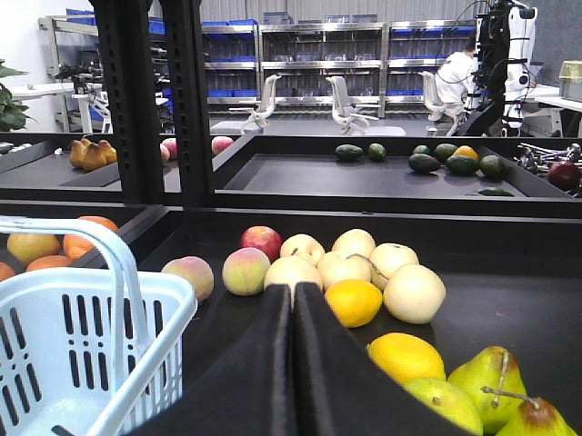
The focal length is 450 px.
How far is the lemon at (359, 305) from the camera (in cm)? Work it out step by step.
Actual size ≈ 6.3 cm
Opposite edges: (343, 280), (369, 320)
Size in pixels = √((369 - 343)² + (320 - 280)²) = 48 px
Distance from the camera = focal length × actual size / size in pixels = 450 × 6.3 / 48 = 59.1 cm
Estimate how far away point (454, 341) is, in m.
0.58
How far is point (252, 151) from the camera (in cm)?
157.4
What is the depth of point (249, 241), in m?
0.77
